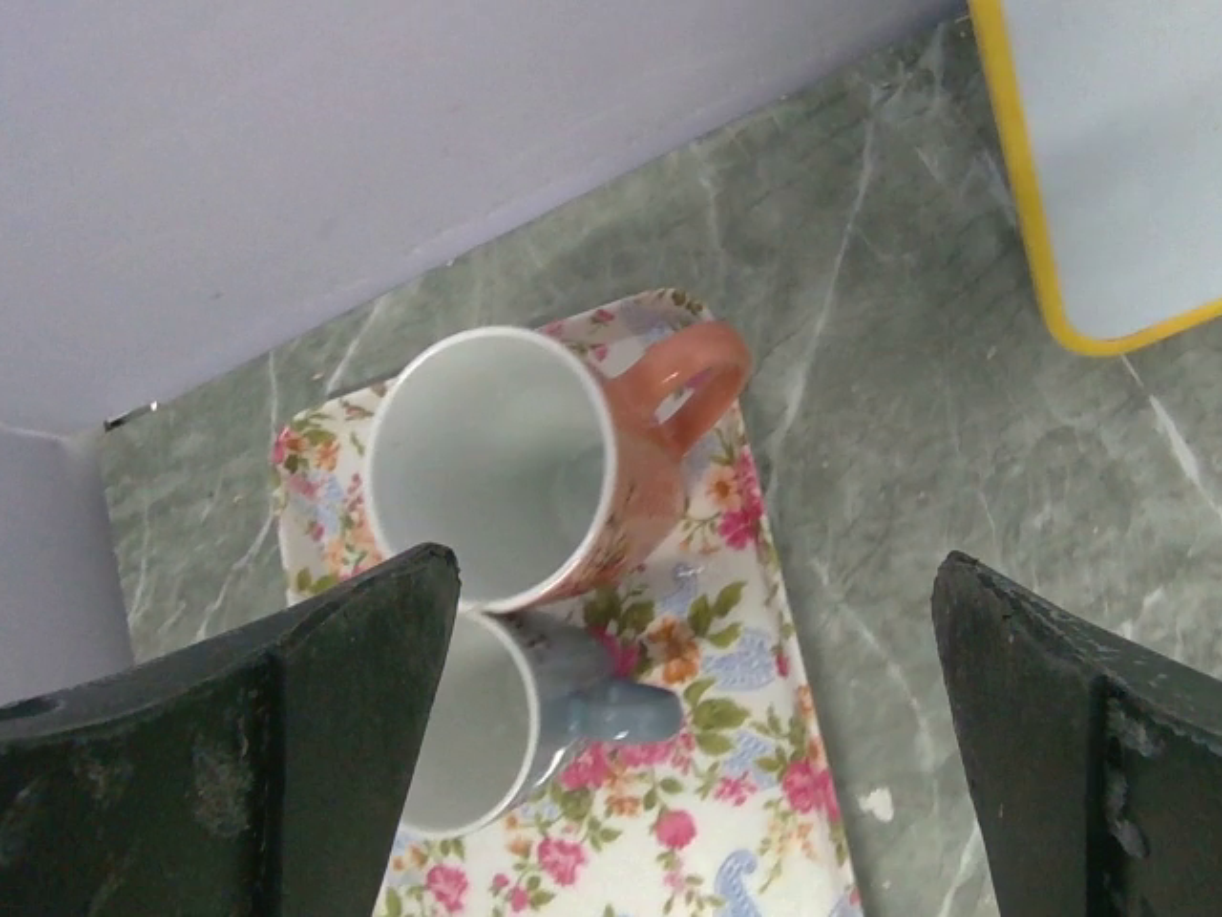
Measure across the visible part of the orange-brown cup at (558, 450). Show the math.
Physical size ≈ 7.1 cm
Edge pixels: (556, 341), (562, 597)
Size in pixels = √((562 − 556)² + (597 − 341)²) = 256 px
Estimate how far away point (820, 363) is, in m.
0.319
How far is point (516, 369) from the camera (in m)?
0.253
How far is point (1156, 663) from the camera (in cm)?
9.3
